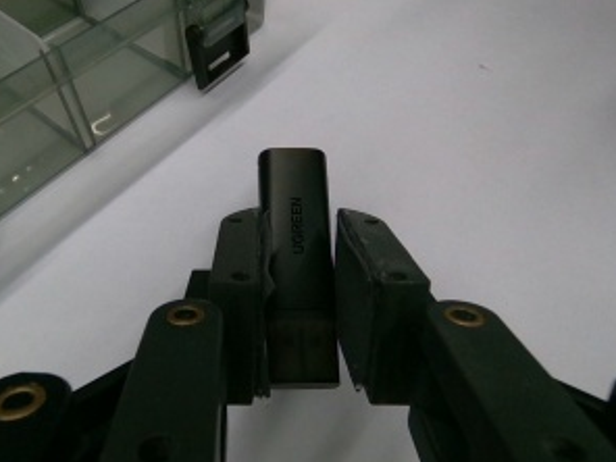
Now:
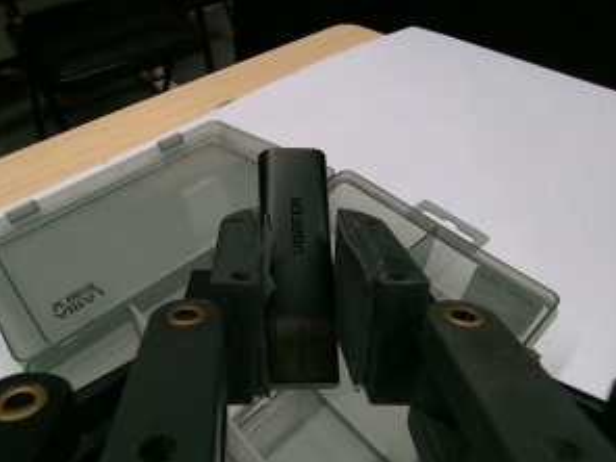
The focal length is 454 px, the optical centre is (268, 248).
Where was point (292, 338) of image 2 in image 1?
on the gripper
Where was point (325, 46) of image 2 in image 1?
out of view
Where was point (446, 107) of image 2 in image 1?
out of view
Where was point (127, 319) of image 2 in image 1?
out of view
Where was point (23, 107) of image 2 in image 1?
out of view
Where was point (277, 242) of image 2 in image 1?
moved
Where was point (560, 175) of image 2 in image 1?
out of view
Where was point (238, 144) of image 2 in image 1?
out of view
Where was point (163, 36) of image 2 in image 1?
out of view
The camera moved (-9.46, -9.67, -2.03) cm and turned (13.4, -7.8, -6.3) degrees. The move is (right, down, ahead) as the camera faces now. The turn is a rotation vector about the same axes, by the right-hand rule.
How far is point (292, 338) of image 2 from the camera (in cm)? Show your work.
Same point in image 1: it moves with the camera, so can't triangulate
Depth by eye ≈ 9.4 cm
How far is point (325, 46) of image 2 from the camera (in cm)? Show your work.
Same point in image 1: out of view, so can't triangulate
Depth by eye ≈ 51.8 cm
